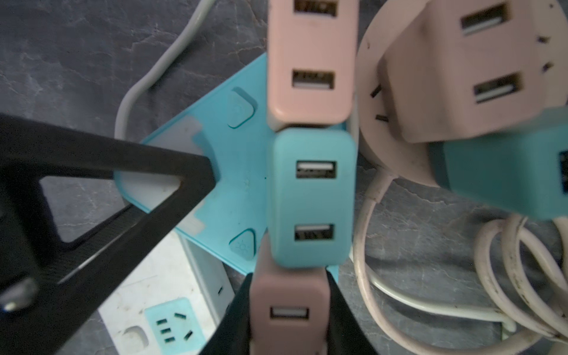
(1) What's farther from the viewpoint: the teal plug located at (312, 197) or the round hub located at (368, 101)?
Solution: I'd go with the round hub.
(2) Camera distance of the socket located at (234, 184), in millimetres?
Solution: Close to 102 mm.
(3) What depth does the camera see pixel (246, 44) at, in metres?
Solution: Close to 0.134 m.
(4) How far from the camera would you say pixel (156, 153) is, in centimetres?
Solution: About 7.9 cm from the camera.
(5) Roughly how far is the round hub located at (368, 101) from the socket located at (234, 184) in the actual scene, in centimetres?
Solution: My estimate is 8.1 cm.
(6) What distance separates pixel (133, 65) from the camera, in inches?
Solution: Looks like 5.6 in.
